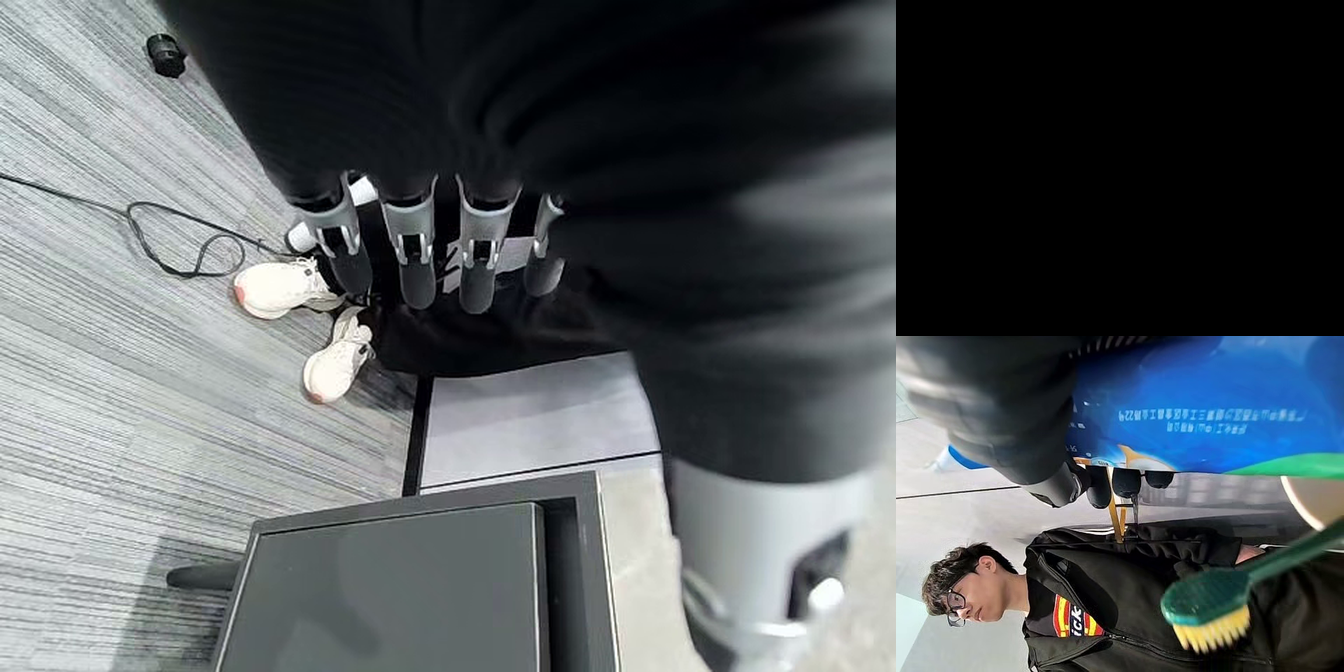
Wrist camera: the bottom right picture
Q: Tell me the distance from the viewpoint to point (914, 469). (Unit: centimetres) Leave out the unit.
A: 51.7
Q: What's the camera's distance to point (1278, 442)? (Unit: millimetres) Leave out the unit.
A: 66
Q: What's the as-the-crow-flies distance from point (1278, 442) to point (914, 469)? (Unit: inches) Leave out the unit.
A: 27.1
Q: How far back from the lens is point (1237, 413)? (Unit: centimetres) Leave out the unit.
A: 6.3
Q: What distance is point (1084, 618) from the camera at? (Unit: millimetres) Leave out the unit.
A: 468
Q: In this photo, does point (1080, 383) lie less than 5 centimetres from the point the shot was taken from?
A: No.
